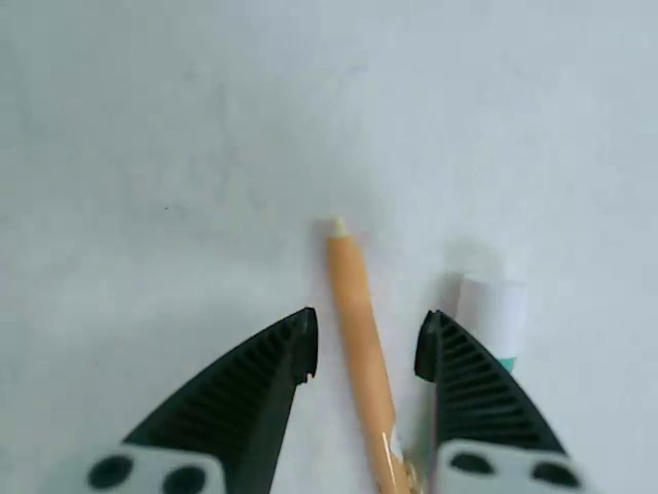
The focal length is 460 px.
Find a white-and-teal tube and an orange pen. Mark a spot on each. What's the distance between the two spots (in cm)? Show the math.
White-and-teal tube: at (492, 310), depth ~ 15.8 cm
Orange pen: at (355, 298), depth ~ 15.6 cm
Difference across the image ~ 4.7 cm
Depth difference = 15.8 - 15.6 = 0.2 cm
Distance = sqrt(difference across the image**2 + depth difference**2) = sqrt(4.7**2 + 0.2**2) = 4.7 cm
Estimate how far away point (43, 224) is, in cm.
14.0
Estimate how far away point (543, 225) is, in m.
0.163
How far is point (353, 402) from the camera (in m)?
0.169
